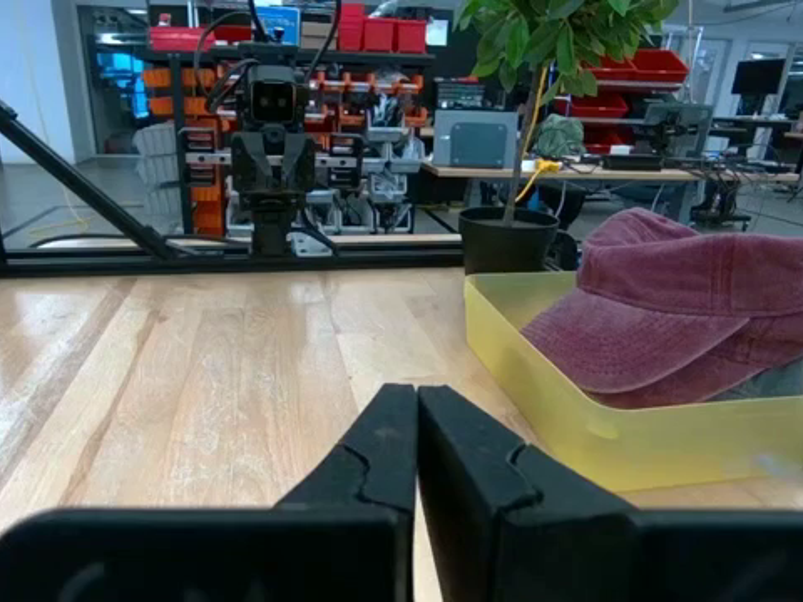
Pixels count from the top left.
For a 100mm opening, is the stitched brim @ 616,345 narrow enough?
yes
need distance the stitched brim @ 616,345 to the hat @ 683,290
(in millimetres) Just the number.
58
